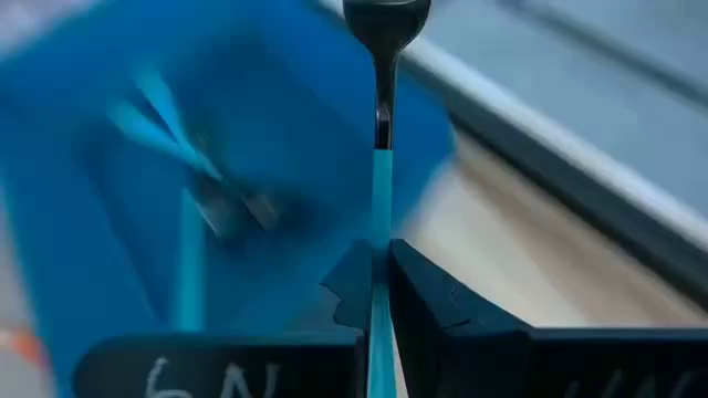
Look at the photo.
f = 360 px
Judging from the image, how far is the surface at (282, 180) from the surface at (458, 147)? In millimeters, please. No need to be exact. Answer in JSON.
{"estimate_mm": 112}
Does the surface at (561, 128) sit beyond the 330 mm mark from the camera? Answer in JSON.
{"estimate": false}
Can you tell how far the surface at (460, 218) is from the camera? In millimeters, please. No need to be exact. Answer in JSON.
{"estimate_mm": 202}
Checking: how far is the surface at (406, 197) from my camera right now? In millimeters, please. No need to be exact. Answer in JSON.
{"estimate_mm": 161}
